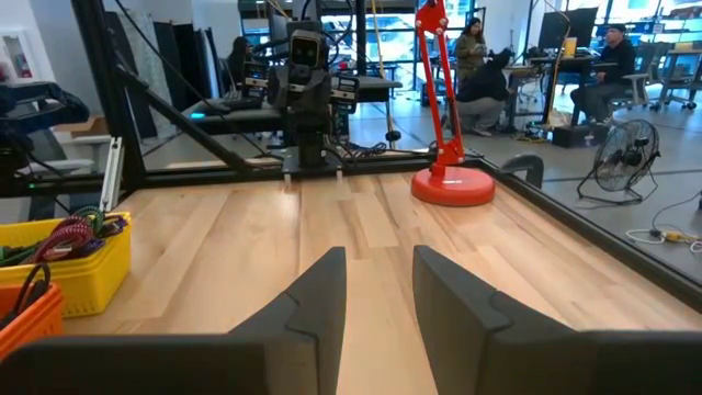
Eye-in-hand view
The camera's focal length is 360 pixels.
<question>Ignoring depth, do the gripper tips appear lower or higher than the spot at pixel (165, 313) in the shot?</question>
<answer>Higher</answer>
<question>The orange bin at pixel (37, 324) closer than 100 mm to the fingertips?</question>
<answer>Nope</answer>
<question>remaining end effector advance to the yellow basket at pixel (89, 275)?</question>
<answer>19.2 cm</answer>
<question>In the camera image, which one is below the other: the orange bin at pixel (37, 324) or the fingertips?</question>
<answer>The orange bin at pixel (37, 324)</answer>
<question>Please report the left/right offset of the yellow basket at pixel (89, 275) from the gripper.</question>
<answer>25.8 cm to the left</answer>
